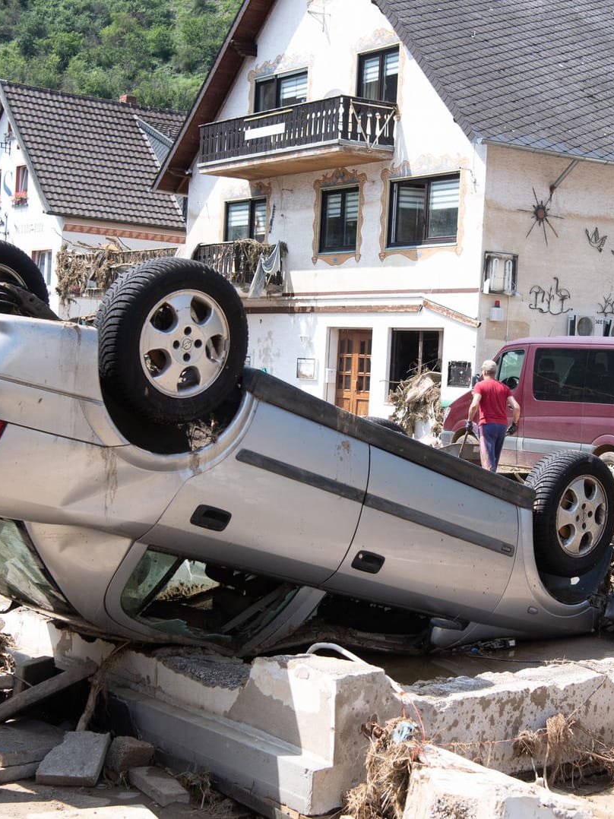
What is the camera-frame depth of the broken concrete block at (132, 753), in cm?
535.5
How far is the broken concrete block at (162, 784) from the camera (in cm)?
514.8
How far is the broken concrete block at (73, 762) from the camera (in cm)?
516.0
